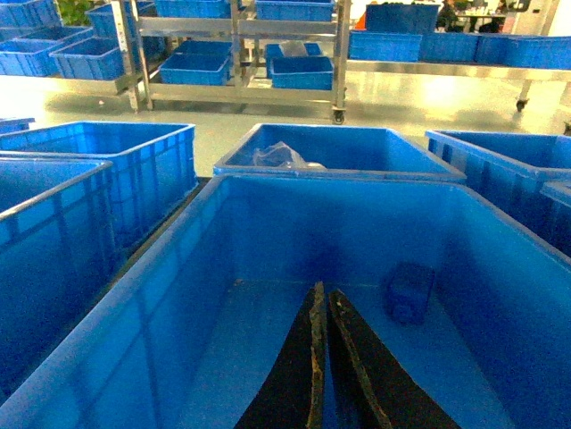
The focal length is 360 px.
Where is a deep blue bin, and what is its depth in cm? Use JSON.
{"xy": [506, 167], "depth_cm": 54.4}
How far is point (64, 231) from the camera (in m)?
0.415
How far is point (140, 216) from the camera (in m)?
0.650
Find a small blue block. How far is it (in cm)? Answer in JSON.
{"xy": [409, 288], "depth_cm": 43.8}
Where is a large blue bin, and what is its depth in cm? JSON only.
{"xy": [152, 374], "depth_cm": 24.8}
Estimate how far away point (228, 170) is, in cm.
48.8
